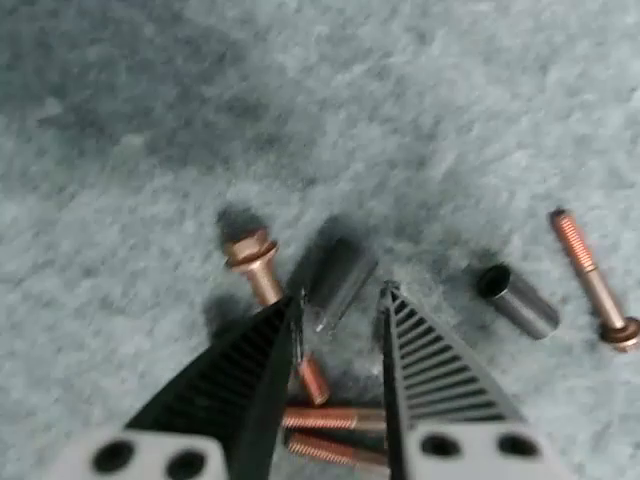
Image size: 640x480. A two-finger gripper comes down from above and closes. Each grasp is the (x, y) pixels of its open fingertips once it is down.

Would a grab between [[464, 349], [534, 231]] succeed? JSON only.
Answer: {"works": true}

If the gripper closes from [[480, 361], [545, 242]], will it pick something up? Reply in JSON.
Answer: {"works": true}

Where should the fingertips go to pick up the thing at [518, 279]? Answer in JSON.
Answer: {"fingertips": [[486, 339], [538, 264]]}

